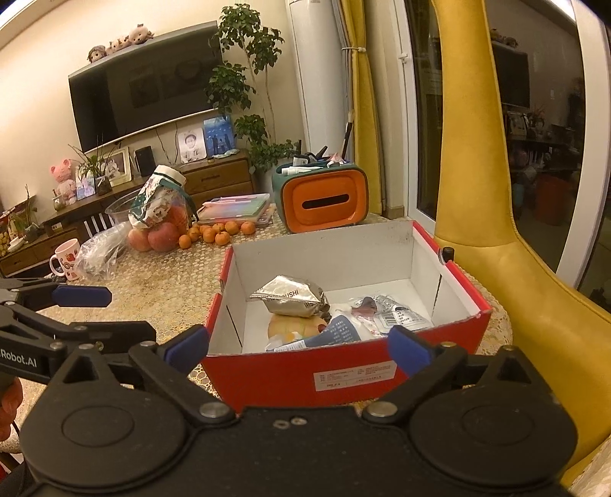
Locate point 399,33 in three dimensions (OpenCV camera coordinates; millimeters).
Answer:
(540, -1228, 1098)

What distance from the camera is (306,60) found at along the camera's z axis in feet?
4.635

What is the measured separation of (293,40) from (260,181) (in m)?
0.997

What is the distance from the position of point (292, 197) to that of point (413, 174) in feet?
4.123

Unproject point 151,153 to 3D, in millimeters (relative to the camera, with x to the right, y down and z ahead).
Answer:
(-1085, -795, 1781)

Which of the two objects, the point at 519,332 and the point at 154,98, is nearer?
the point at 519,332

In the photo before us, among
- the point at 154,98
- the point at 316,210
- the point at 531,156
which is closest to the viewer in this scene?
the point at 316,210

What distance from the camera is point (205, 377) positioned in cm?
33.9

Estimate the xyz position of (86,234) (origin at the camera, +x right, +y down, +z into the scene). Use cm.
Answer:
(-162.7, -20.5, 171.8)

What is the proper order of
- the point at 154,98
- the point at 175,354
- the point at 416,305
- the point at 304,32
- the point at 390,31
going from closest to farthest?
the point at 175,354
the point at 416,305
the point at 390,31
the point at 304,32
the point at 154,98

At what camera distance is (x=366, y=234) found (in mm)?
410

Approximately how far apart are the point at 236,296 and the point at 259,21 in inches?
68.78

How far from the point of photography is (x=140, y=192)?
66.0 cm

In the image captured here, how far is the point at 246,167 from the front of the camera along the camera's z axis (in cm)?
170.2

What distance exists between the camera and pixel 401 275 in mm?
447

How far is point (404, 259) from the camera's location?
0.431 meters

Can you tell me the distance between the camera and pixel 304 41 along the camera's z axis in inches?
52.62

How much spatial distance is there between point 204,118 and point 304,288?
1.956m

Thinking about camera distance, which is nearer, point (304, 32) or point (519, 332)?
point (519, 332)

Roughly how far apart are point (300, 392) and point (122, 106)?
2199 millimetres

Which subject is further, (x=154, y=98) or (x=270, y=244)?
(x=154, y=98)

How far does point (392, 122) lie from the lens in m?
1.460

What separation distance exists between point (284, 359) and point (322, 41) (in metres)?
1.758
